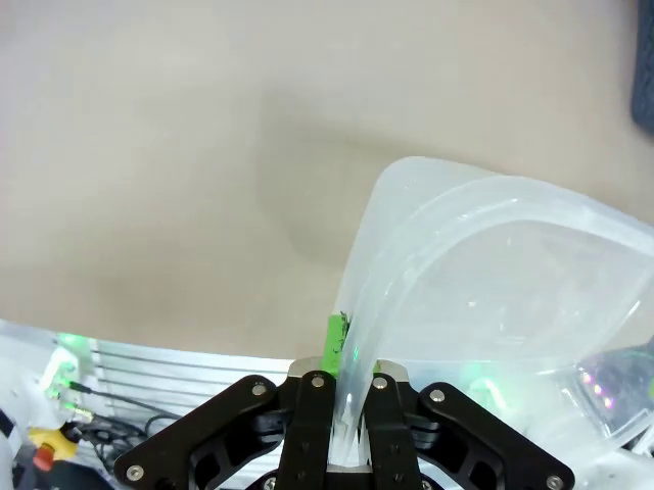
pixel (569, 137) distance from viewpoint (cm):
28.8
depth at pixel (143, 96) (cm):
22.9
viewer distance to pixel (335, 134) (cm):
26.3
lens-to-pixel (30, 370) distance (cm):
37.1
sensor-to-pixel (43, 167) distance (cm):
23.3
